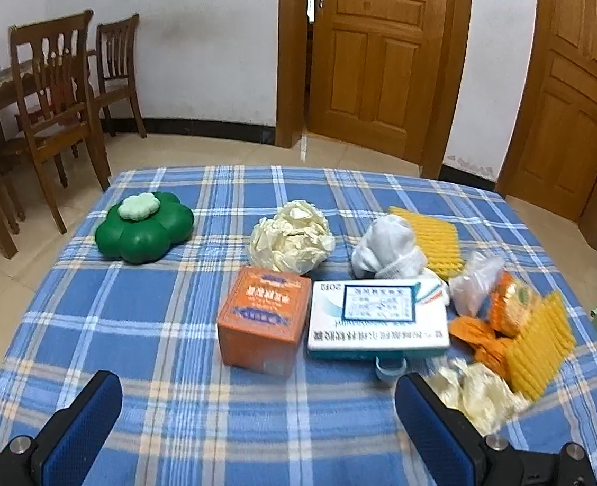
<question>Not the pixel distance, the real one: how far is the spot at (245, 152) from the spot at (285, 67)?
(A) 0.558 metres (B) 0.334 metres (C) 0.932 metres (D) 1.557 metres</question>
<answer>A</answer>
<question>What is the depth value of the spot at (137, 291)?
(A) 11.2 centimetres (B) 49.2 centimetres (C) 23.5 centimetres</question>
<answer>C</answer>
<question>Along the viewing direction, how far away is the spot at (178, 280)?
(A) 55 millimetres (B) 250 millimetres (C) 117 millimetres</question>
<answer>B</answer>
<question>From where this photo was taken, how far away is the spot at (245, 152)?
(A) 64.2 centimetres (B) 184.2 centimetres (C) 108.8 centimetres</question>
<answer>B</answer>
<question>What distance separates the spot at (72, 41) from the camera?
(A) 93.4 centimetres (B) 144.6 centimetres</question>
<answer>A</answer>
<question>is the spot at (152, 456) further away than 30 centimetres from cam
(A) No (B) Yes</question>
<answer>A</answer>
